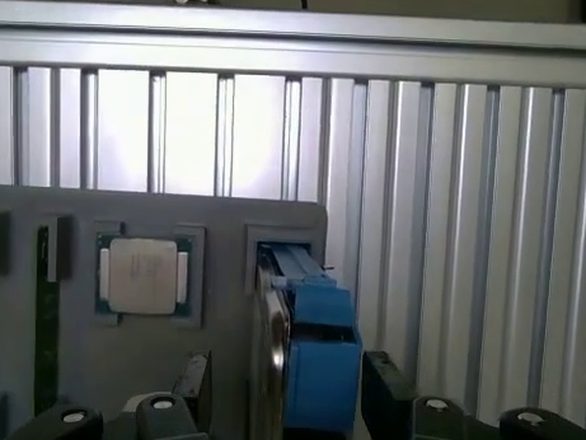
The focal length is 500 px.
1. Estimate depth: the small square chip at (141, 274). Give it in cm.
Its depth is about 27.2 centimetres.
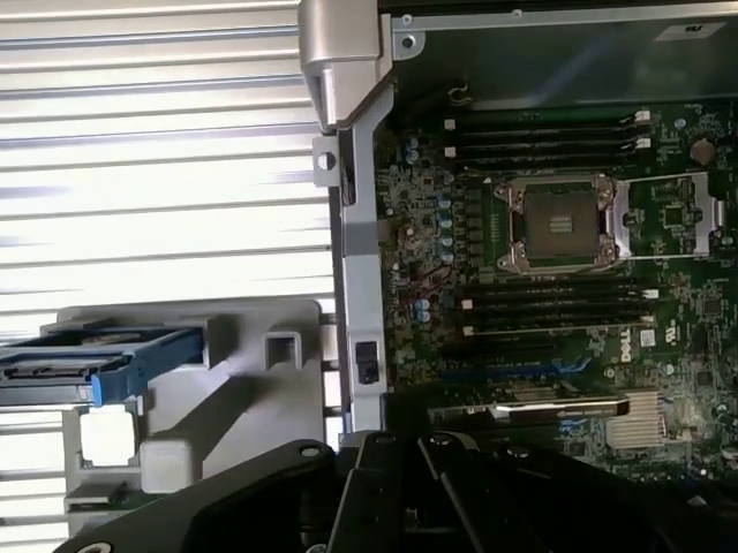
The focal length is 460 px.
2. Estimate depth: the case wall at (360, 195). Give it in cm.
Its depth is about 22.1 centimetres.
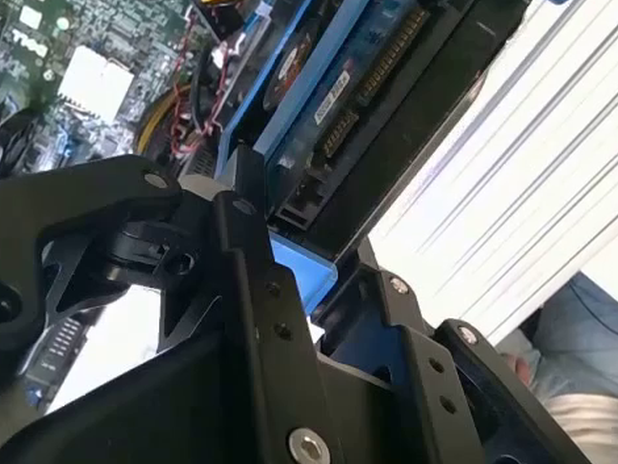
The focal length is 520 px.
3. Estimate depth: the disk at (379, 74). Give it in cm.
Its depth is about 11.7 centimetres.
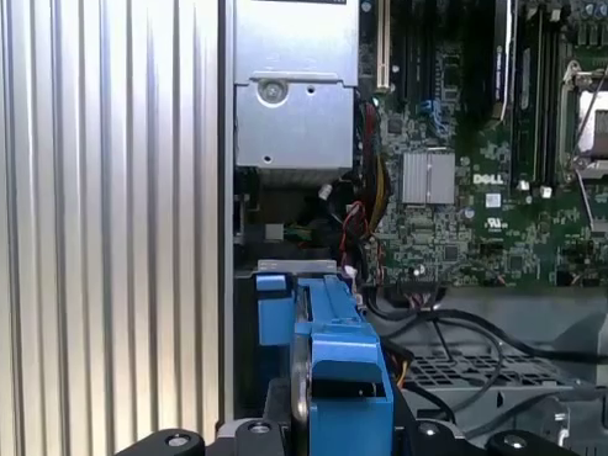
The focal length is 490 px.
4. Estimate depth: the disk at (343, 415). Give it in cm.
Its depth is about 12.1 centimetres.
